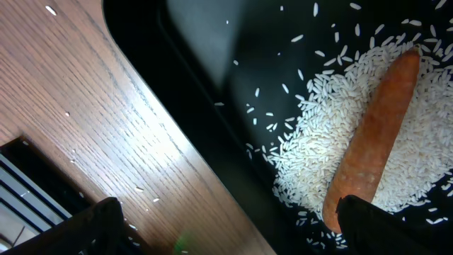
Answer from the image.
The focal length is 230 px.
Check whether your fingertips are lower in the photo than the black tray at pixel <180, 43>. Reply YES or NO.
YES
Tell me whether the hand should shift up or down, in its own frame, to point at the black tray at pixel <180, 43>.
up
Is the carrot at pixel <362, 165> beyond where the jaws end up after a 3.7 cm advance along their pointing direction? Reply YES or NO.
YES
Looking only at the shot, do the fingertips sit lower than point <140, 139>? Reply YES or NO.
YES
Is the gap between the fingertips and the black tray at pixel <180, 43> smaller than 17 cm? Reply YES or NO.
YES
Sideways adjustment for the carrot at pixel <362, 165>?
8.6 cm right
